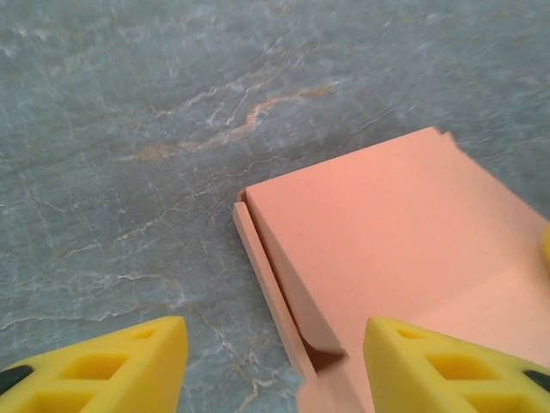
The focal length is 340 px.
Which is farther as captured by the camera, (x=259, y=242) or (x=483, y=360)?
(x=259, y=242)

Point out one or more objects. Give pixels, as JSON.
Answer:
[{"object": "narrow side strip", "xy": [259, 268]}]

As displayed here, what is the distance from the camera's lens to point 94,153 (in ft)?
0.736

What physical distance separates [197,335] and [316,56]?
0.237 meters

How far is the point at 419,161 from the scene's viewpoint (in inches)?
8.35

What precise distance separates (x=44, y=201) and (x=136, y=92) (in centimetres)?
9.8

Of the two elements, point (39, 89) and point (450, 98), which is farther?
point (450, 98)

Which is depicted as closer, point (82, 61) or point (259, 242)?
point (259, 242)

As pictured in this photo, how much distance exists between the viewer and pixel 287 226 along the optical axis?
0.177m

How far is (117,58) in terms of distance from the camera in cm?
25.0

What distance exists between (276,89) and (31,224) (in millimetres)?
193

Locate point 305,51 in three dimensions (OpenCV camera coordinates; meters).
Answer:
(0.029, -0.132, 0.286)

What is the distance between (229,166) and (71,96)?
12.0cm

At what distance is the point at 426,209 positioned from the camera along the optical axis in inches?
7.40

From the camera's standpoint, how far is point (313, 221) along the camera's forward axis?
0.180 m

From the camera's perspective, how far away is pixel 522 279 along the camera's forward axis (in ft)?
0.542

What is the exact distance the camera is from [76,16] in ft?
0.838

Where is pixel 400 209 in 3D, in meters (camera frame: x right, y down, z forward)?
(0.072, 0.001, 0.187)
